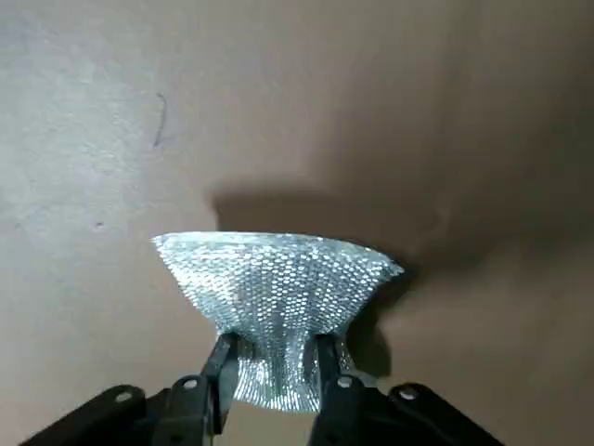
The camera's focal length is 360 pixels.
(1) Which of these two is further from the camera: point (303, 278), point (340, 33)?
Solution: point (303, 278)
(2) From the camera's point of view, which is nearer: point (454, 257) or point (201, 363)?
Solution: point (454, 257)
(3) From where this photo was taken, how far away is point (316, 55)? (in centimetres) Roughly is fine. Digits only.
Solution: 11
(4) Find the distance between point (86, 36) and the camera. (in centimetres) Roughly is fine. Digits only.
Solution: 12
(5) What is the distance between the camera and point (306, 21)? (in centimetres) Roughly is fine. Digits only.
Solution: 11
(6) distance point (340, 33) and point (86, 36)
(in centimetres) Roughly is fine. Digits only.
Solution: 8
